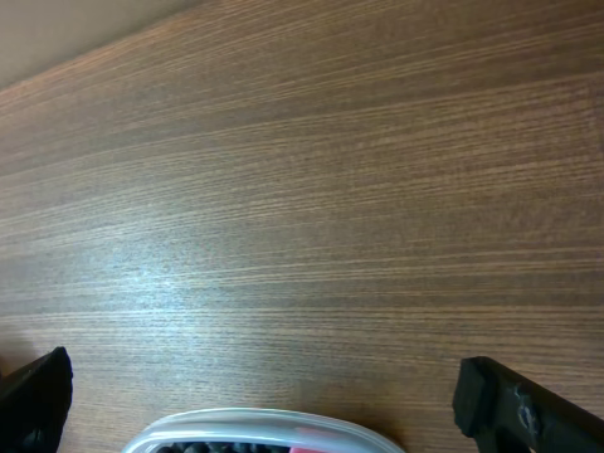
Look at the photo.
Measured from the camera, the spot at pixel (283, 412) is 18 cm away.
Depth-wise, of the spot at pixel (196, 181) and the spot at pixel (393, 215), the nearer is the spot at pixel (393, 215).
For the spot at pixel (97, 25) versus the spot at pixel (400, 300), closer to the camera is the spot at pixel (400, 300).
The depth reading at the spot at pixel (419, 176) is 25 cm.
